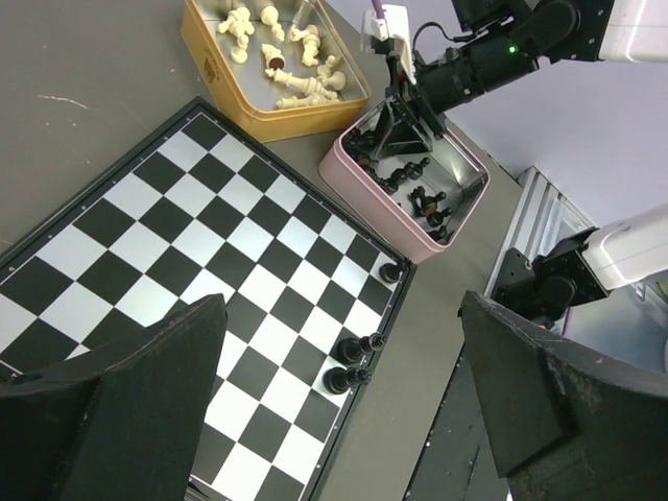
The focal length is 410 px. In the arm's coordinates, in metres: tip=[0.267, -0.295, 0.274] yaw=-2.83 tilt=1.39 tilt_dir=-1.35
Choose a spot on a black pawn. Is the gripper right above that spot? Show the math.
Black pawn: at (339, 380)
Spot straight below the gripper: (219, 395)
Gap right in the image ≈ 0.104 m
Gap up in the image ≈ 0.019 m
Image right, in the arm's axes = (cos(yaw), sin(yaw)) = (cos(-2.83), sin(-2.83)) = (-0.952, -0.307)
Image up, in the arm's axes = (-sin(yaw), cos(yaw)) = (0.307, -0.952)
Move = gap right × image right + gap up × image up = 0.104 × (-0.952, -0.307) + 0.019 × (0.307, -0.952) = (-0.093, -0.050) m
Target = tip + move = (0.267, -0.295) + (-0.093, -0.050) = (0.174, -0.345) m
Distance to move = √((-0.093)² + (-0.050)²) = 0.106 m
Lined up (within 0.02 m)? 0.106 ≥ 0.02, so no
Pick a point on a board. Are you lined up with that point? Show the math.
Board: at (200, 214)
Spot straight below the gripper: (219, 395)
Gap right in the image ≈ -0.043 m
Gap up in the image ≈ 0.161 m
Image right, in the arm's axes = (cos(yaw), sin(yaw)) = (cos(-2.83), sin(-2.83)) = (-0.952, -0.307)
Image up, in the arm's axes = (-sin(yaw), cos(yaw)) = (0.307, -0.952)
Move = gap right × image right + gap up × image up = -0.043 × (-0.952, -0.307) + 0.161 × (0.307, -0.952) = (0.090, -0.140) m
Target = tip + move = (0.267, -0.295) + (0.090, -0.140) = (0.357, -0.435) m
Distance to move = √(0.090² + (-0.140)²) = 0.166 m
Lined up (within 0.02 m)? 0.166 ≥ 0.02, so no
